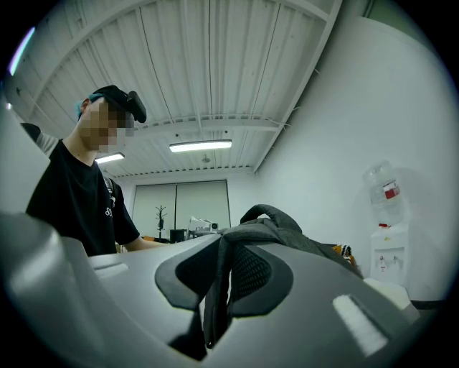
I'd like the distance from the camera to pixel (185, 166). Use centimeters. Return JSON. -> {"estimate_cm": 326.1}
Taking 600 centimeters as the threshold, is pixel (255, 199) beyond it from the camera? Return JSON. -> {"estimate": false}
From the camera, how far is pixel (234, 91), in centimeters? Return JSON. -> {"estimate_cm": 135.0}
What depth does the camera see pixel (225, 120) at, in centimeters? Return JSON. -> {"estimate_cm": 180.8}
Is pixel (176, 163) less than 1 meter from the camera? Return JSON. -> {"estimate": false}
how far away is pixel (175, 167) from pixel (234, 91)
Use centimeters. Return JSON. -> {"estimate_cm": 274.9}
